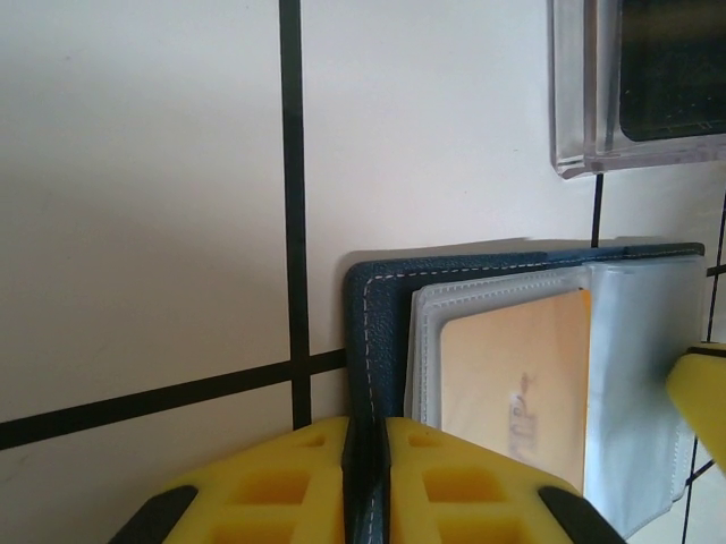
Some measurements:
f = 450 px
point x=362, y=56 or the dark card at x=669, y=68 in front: Point x=362, y=56
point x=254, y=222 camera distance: 8 cm
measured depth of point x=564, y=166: 12 cm
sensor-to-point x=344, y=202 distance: 8 cm
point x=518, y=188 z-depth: 11 cm
